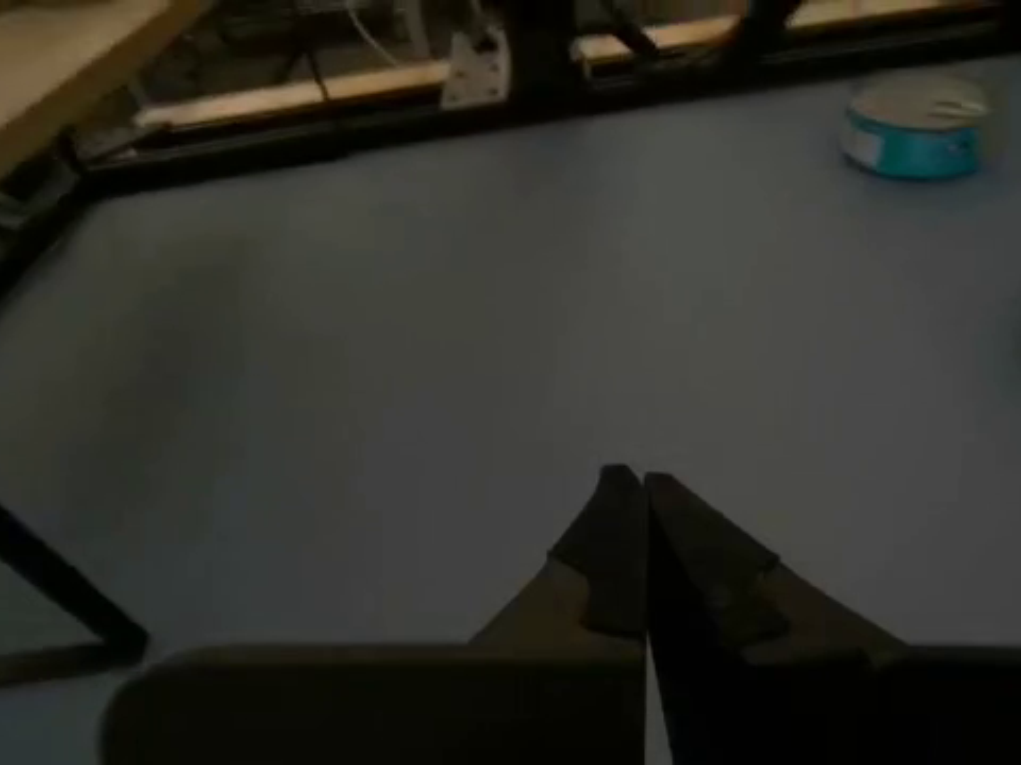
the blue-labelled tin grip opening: 2.8 in
